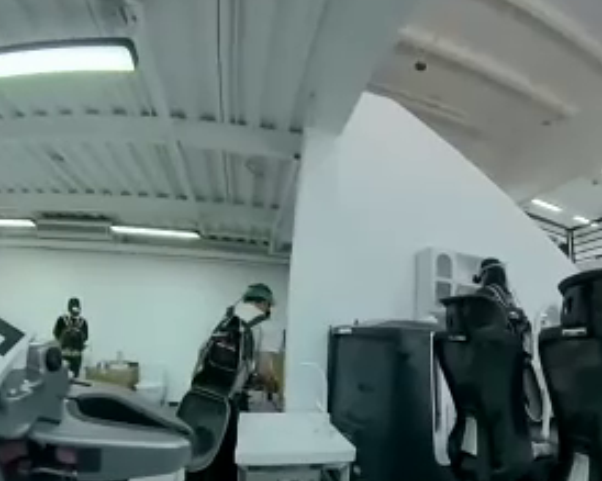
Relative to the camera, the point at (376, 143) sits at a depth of 3.21 metres.
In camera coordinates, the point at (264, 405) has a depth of 1.97 metres.
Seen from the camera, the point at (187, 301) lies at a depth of 4.66 metres.
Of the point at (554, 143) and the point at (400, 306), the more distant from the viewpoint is the point at (554, 143).
